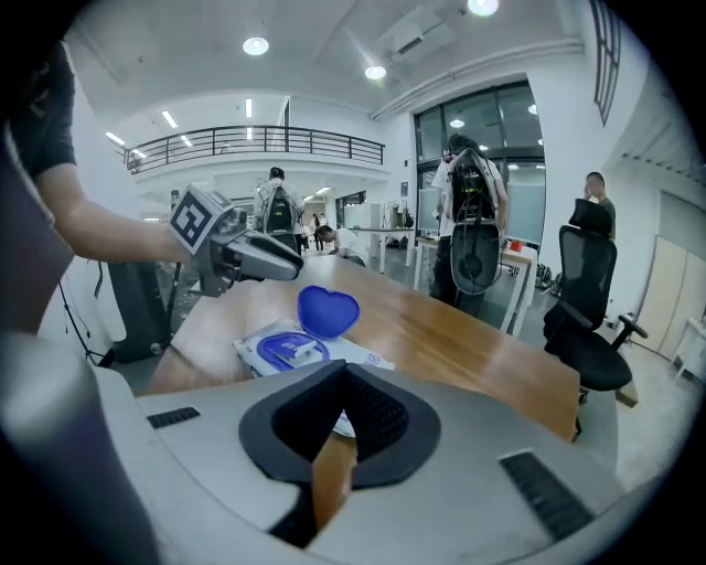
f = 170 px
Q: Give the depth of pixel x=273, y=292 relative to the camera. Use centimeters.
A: Pixel x=273, y=292 appears at a camera distance of 48.1cm.
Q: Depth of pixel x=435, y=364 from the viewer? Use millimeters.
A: The camera sees pixel x=435, y=364 at a depth of 218mm.
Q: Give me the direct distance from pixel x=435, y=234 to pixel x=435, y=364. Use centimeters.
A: Pixel x=435, y=234 and pixel x=435, y=364 are 477.8cm apart.
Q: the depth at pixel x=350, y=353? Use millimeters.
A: Pixel x=350, y=353 is at a depth of 248mm.
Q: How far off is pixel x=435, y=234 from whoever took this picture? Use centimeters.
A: Looking through the camera, pixel x=435, y=234 is about 420.0cm away.
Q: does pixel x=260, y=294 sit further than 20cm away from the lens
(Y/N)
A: Y
